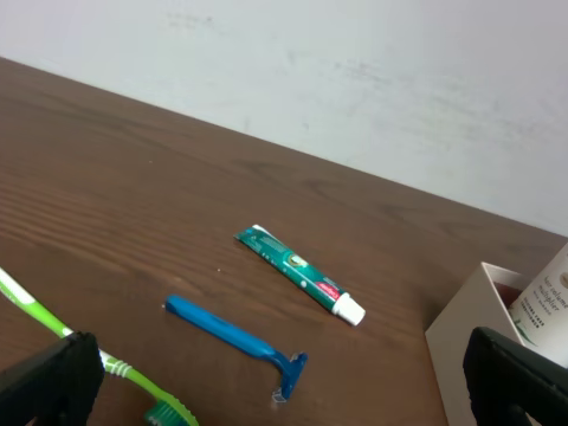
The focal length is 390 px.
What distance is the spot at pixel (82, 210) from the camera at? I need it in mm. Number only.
358

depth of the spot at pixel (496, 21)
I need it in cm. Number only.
50.4

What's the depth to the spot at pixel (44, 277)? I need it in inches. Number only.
11.2

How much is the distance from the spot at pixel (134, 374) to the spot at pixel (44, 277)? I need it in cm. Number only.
11.0

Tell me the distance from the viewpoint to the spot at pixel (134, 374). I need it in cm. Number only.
24.2

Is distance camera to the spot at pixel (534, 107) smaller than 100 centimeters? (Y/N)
Y

